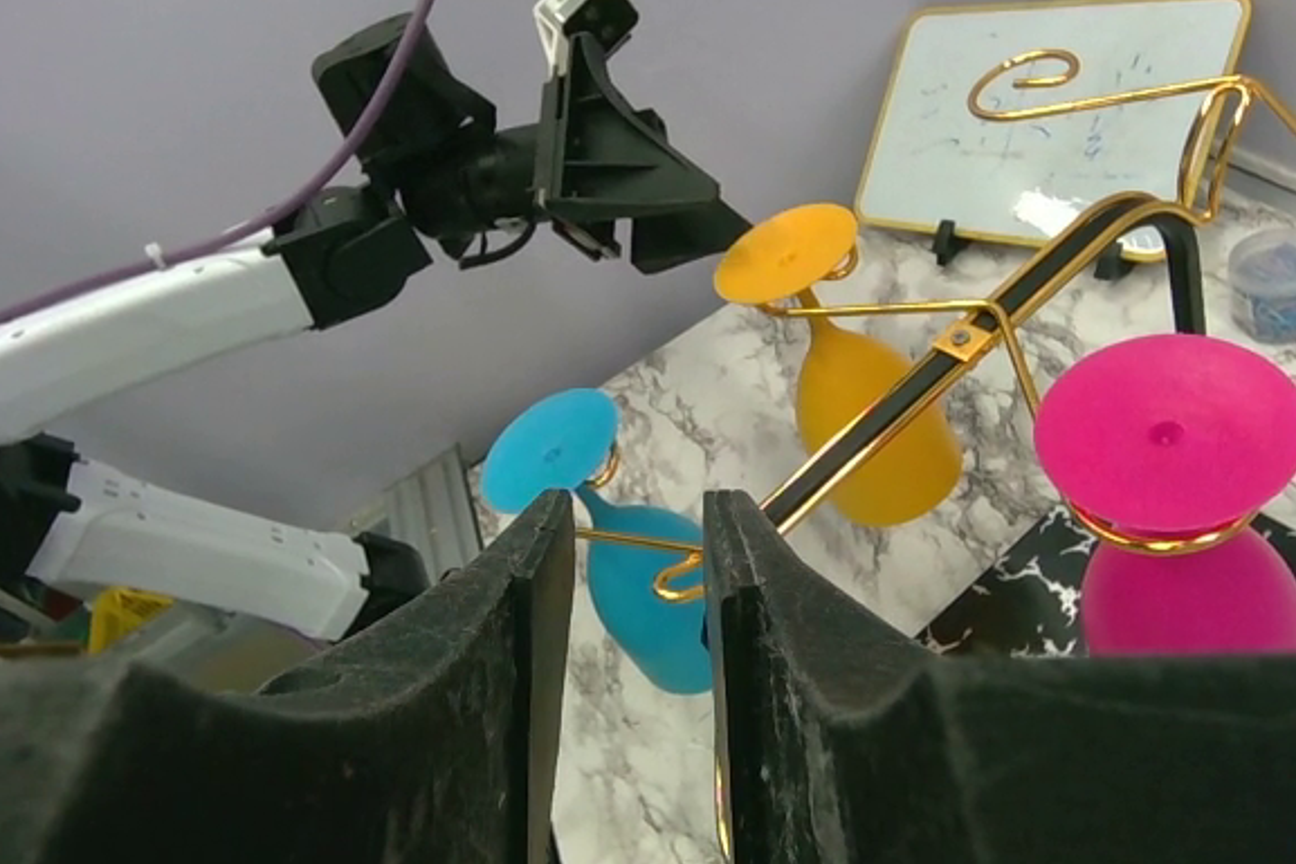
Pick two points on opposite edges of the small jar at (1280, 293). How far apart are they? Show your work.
True size: about 7.7 cm
Opposite edges: (1280, 230), (1280, 342)
Size in the image = 342 - 230 = 112 px
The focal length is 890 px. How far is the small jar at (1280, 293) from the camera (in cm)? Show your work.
Depth = focal length * true size / size in the image = 890 * 7.7 / 112 = 61.2 cm
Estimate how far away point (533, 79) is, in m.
0.765
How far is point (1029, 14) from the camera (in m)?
0.766
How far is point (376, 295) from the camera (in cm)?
50.7
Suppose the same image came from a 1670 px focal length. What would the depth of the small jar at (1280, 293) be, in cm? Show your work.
Depth = focal length * true size / size in the image = 1670 * 7.7 / 112 = 114.8 cm
